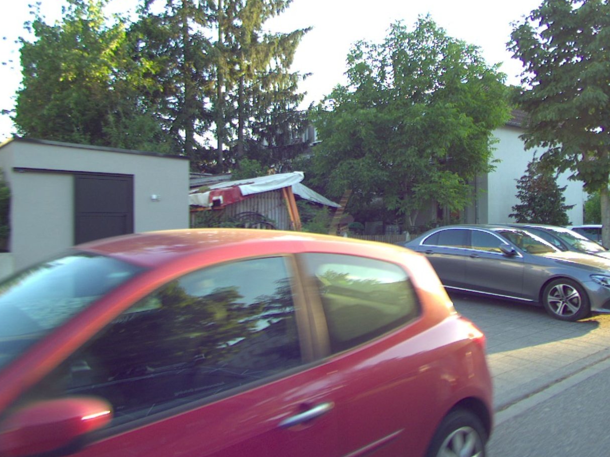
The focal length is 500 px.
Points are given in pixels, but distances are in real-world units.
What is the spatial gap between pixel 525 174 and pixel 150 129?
630 inches

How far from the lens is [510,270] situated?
8.78 metres

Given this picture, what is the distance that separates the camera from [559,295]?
819cm

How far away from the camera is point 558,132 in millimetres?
12379

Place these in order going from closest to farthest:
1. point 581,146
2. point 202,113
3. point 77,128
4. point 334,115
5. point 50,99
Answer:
point 581,146
point 334,115
point 50,99
point 77,128
point 202,113

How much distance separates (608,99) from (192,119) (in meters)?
21.2

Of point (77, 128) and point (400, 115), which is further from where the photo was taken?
point (77, 128)

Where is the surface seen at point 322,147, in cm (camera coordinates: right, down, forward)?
(68, -313, 1980)

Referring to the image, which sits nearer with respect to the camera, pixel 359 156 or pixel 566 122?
pixel 566 122

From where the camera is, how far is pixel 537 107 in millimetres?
12728

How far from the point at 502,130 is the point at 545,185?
3084mm

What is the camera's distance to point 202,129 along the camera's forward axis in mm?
27048

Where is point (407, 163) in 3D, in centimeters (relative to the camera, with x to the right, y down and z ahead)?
(347, -214, 1703)

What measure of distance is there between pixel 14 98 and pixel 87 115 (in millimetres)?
5401

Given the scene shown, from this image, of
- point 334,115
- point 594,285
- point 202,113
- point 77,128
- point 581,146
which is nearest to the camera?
point 594,285

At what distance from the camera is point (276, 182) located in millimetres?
14407

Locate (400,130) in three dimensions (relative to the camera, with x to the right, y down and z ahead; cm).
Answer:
(338, -335, 1775)

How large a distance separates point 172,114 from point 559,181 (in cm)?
1817

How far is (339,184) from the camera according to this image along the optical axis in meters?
17.5

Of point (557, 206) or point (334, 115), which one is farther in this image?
point (557, 206)

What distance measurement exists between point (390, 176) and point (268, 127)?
11.7 m

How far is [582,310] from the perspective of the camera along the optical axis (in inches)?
311

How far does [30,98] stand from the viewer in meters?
18.9
